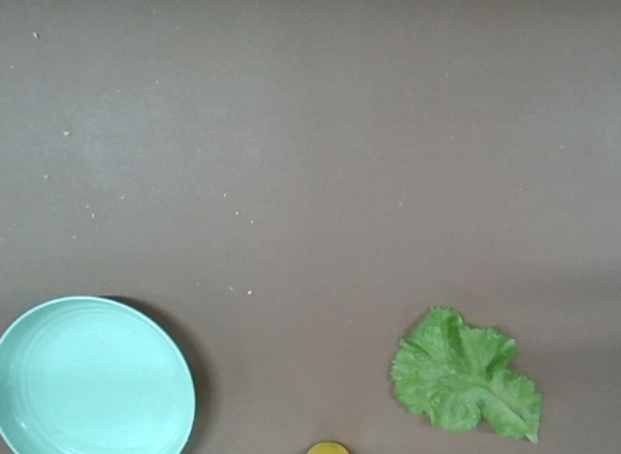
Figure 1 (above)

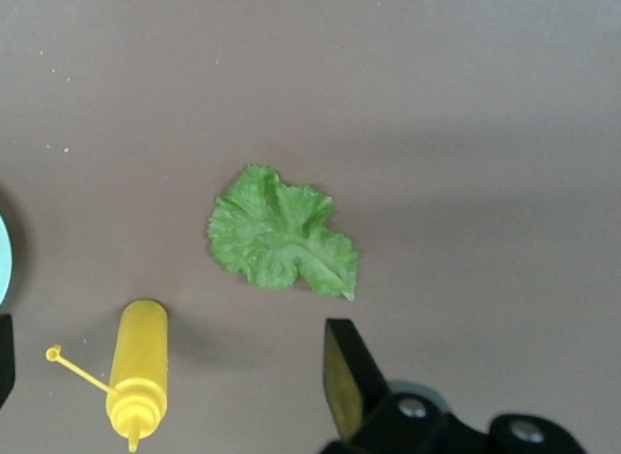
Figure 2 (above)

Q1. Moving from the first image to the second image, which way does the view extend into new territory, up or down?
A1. Down.

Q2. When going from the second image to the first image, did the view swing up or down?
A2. Up.

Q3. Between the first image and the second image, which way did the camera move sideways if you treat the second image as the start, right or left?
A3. Left.

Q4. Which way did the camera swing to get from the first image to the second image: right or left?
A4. Right.

